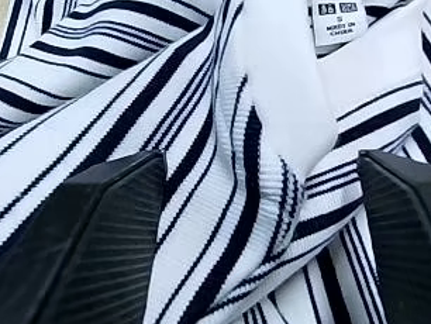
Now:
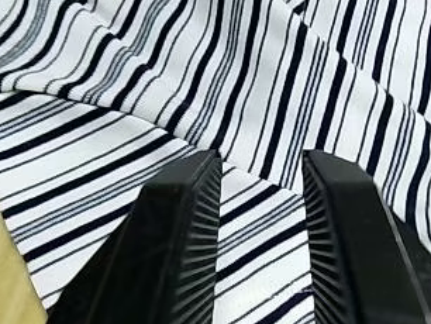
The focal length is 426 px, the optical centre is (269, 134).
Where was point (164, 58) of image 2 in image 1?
moved
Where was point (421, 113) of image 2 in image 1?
moved
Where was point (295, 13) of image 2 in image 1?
moved
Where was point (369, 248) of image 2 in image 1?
on the gripper
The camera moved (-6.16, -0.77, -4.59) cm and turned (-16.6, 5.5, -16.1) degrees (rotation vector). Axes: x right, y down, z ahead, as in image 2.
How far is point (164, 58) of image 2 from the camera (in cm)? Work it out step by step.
Same point in image 1: it moved, so can't triangulate
Estimated depth: about 16.2 cm
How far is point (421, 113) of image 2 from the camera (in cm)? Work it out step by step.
Same point in image 1: it moved, so can't triangulate
Estimated depth: about 16.1 cm
